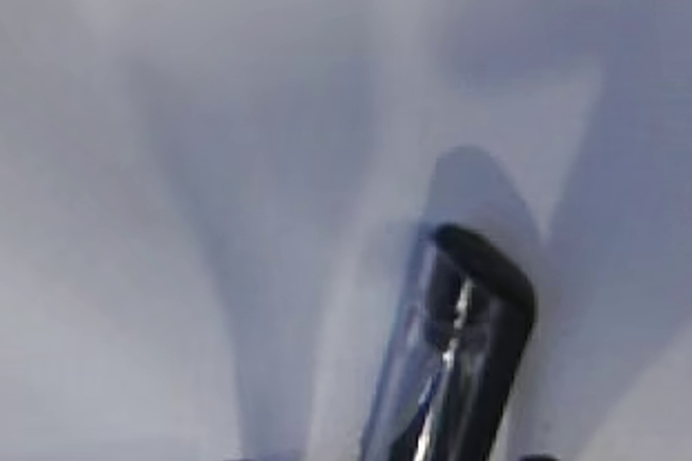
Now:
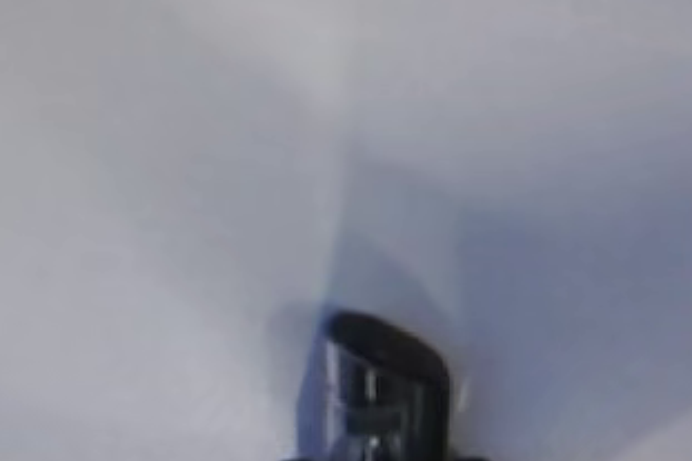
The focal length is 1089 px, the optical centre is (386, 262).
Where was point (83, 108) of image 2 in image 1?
out of view
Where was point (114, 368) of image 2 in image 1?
out of view
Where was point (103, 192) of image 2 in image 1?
out of view
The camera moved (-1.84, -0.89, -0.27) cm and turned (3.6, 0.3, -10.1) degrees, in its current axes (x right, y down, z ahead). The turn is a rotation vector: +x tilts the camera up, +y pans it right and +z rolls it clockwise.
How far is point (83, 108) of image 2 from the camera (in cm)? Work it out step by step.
Same point in image 1: out of view, so can't triangulate
Depth by eye: about 10.9 cm
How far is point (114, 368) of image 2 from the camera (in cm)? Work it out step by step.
Same point in image 1: out of view, so can't triangulate
Depth by eye: about 12.1 cm
